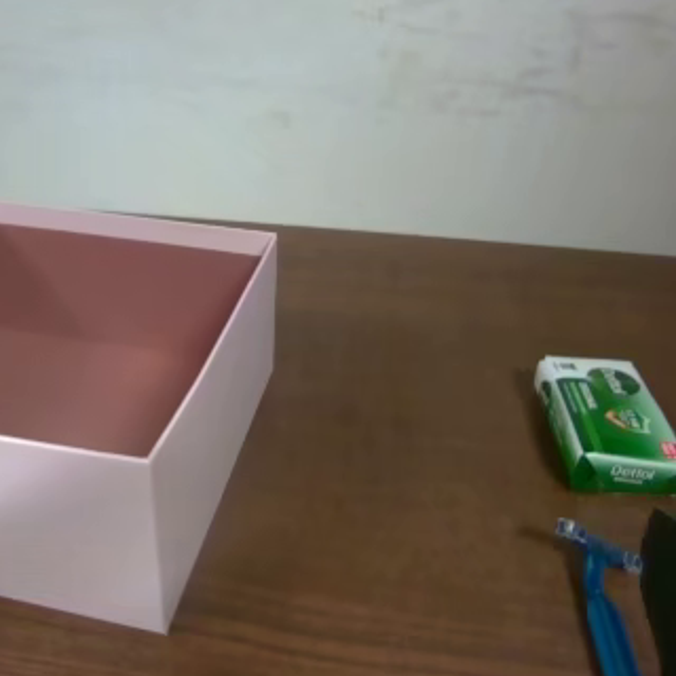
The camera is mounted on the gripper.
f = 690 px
fingertip distance (the blue razor located at (601,607)): 24.6 centimetres.
